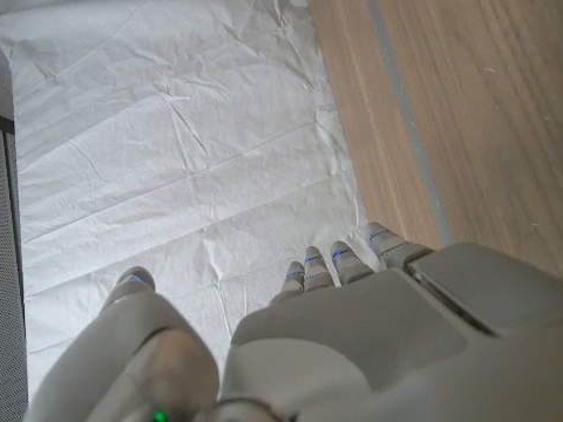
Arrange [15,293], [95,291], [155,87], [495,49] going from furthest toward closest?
[15,293], [155,87], [95,291], [495,49]

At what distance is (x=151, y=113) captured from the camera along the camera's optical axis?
1.917ft

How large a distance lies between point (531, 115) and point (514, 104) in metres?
0.011

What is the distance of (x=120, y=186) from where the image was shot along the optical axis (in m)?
0.574

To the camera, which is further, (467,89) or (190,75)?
(190,75)

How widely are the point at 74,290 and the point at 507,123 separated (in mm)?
751

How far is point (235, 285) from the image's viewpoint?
0.514m

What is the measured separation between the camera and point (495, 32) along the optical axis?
156 millimetres

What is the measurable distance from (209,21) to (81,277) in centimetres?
61.5

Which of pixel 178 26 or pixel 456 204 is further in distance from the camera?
pixel 178 26

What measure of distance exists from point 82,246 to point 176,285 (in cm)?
26.4

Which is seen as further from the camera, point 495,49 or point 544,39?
point 495,49

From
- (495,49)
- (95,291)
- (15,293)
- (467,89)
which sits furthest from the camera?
(15,293)

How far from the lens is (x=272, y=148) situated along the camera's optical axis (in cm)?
55.7

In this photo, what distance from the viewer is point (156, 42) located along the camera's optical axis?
609 millimetres

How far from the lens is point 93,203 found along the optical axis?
1.889 ft

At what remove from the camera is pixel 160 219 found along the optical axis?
553mm

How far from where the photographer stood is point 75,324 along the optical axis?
20.89 inches

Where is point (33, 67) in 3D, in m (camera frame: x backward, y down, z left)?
(-0.663, -0.371, 0.696)

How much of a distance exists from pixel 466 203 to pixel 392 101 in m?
0.132

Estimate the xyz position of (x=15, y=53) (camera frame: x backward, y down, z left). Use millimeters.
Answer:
(-675, -418, 764)

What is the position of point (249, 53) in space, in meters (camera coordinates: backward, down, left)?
(-0.570, -0.311, 0.073)

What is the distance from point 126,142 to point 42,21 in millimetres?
456
